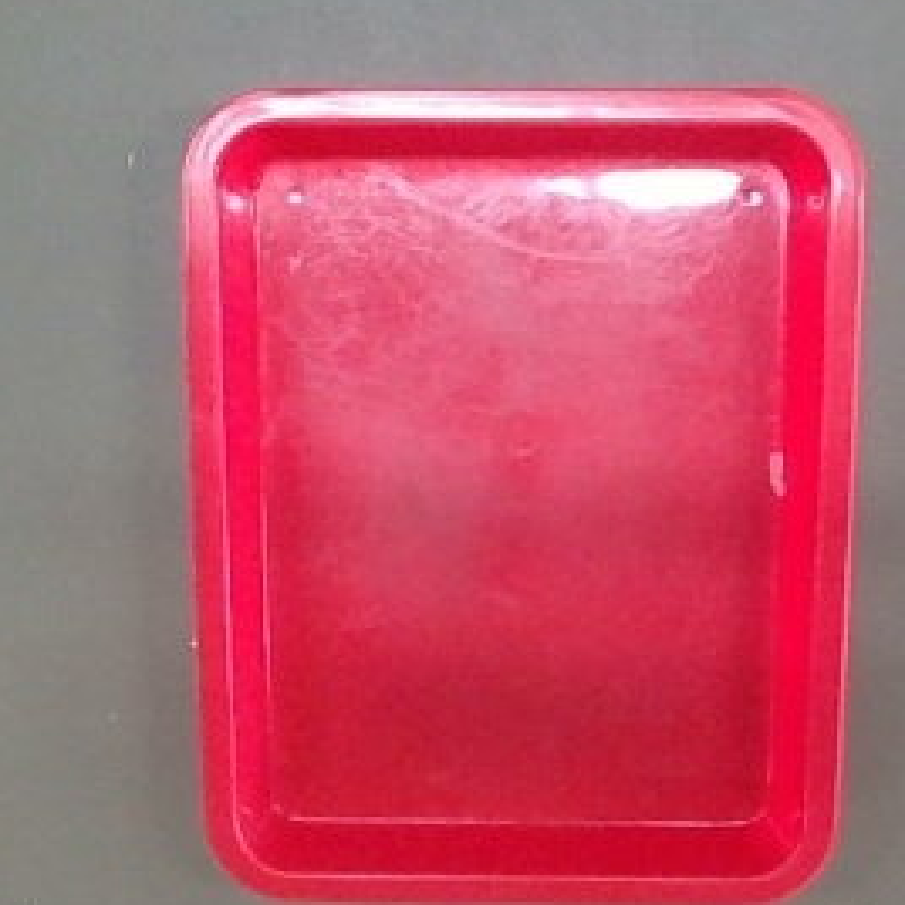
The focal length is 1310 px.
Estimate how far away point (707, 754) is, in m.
0.57
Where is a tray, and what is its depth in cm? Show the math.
Location: (525, 346)
Edge pixels: (523, 92), (523, 899)
Apparent size = 899 - 92 = 807 px
Real size: about 33.1 cm
Depth = focal length * real size / apparent size = 1310 * 33.1 / 807 = 53.7 cm
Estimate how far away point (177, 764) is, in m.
0.58
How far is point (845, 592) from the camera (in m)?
0.53
